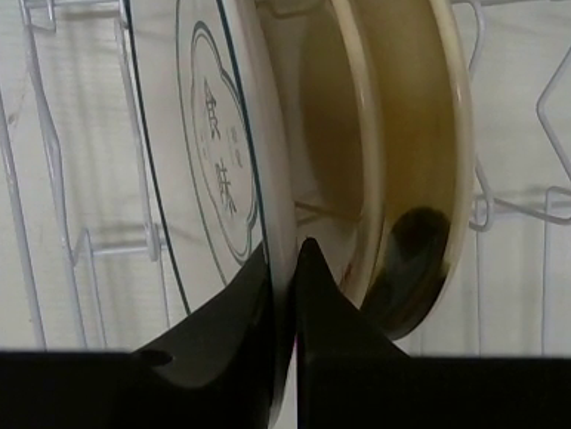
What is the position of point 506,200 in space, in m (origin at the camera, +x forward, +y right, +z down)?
(0.289, 0.112, -0.007)

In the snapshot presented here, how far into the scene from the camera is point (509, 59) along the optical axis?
0.886ft

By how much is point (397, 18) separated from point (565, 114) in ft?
0.563

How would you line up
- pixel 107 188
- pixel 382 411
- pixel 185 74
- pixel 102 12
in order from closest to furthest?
pixel 382 411 < pixel 185 74 < pixel 102 12 < pixel 107 188

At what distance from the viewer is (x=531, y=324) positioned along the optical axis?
30.7cm

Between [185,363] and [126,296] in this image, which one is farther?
[126,296]

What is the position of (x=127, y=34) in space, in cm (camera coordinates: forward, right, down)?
(26.6, -7.2, -8.3)

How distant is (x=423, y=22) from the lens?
139mm

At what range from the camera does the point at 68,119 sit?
0.278m

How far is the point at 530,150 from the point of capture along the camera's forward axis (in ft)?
0.924

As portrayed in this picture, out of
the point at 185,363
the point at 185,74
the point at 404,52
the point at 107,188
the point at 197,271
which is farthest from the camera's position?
the point at 107,188

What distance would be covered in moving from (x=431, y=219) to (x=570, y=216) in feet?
0.593

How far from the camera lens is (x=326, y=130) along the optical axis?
0.162 m

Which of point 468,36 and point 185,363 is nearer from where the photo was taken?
point 185,363

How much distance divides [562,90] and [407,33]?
169mm

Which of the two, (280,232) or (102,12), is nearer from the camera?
(280,232)

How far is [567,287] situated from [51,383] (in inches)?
12.38

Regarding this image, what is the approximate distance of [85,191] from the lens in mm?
287

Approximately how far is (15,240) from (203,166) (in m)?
0.141

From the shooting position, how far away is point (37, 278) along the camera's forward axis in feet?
0.981

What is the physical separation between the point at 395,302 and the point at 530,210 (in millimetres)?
162

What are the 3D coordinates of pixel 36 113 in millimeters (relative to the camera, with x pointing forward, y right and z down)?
(277, -118, -48)

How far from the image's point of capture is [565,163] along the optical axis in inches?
11.09
